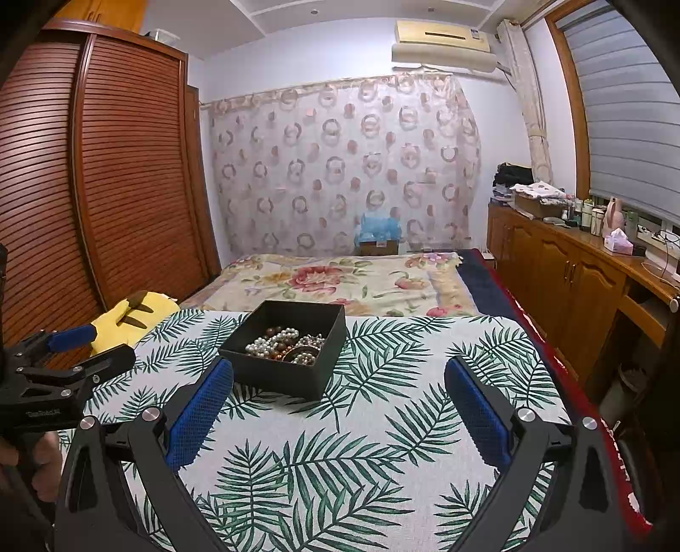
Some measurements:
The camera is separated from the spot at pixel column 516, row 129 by 155 centimeters.
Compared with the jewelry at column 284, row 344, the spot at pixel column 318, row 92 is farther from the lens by 136 centimeters.
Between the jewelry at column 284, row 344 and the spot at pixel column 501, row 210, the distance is 202 centimeters.
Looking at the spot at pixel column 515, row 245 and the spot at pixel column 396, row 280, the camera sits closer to the spot at pixel column 396, row 280.
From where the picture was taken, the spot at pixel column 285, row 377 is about 27 centimeters away.
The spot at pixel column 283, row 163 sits 198 centimeters from the camera.
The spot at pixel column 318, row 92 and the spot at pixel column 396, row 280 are 170 centimeters apart.
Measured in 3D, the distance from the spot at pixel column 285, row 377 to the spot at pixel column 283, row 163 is 209 centimeters.
